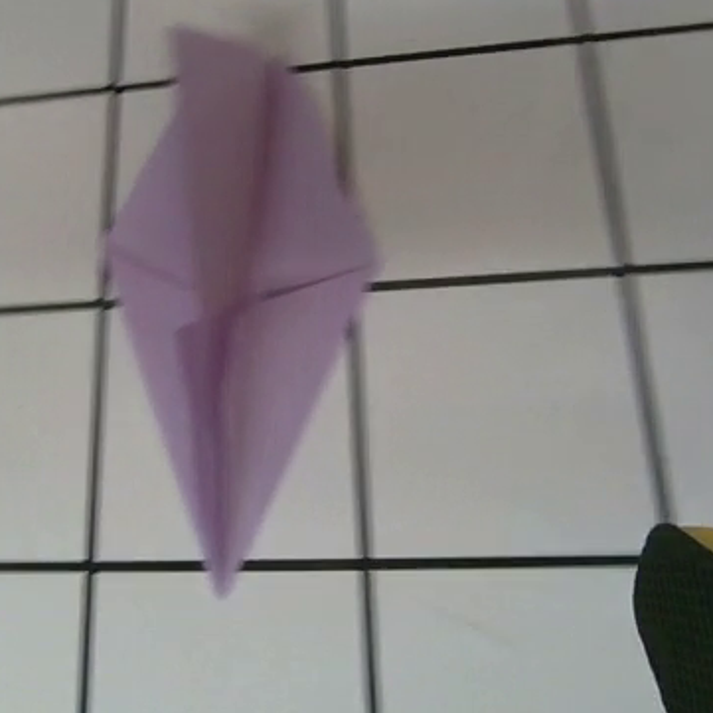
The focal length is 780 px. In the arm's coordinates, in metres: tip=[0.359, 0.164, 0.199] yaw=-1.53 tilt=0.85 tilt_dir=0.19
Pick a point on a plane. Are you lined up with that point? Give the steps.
Plane: at (230, 338)
Spot straight below the gripper: (367, 583)
Gap right in the picture: about -0.045 m
Gap up in the picture: about 0.086 m
Picture right, in the arm's axes = (cos(yaw), sin(yaw)) = (cos(-1.53), sin(-1.53)) = (0.041, -0.999)
Picture up, in the arm's axes = (-sin(yaw), cos(yaw)) = (0.999, 0.041)
Move = gap right * picture right + gap up * picture up = -0.045 * (0.041, -0.999) + 0.086 * (0.999, 0.041) = (0.084, 0.048) m
Target = tip + move = (0.359, 0.164) + (0.084, 0.048) = (0.443, 0.212) m
Length of the move = sqrt(0.084^2 + 0.048^2) = 0.097 m
Lined up (within 0.02 m)? 0.097 >= 0.02, so no
